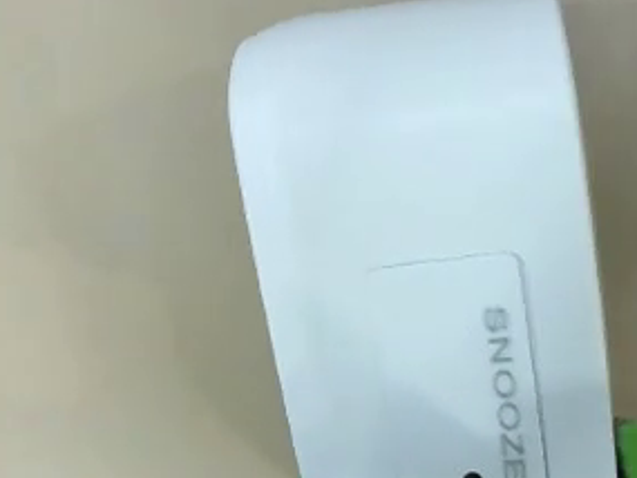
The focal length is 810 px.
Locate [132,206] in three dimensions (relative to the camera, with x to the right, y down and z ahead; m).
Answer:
(-0.047, -0.008, 0.204)

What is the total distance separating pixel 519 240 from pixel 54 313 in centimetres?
15.8

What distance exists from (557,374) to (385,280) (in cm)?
2.6

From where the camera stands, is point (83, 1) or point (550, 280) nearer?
point (550, 280)

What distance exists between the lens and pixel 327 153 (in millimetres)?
103

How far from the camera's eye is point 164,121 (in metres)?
0.196

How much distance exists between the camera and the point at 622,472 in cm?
11.6

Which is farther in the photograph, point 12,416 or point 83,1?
point 12,416

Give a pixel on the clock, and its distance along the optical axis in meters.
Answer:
(425, 327), 0.104 meters

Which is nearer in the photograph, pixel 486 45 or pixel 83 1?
pixel 486 45

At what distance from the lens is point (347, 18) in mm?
107

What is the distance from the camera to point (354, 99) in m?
0.101

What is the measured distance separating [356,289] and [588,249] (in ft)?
0.099

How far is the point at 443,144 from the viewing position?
0.099 metres

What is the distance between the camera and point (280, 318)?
10.8 centimetres

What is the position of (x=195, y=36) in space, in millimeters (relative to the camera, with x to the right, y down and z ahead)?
(-30, -48, 189)

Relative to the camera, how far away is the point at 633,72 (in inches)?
6.20

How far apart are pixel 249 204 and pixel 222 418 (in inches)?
4.46
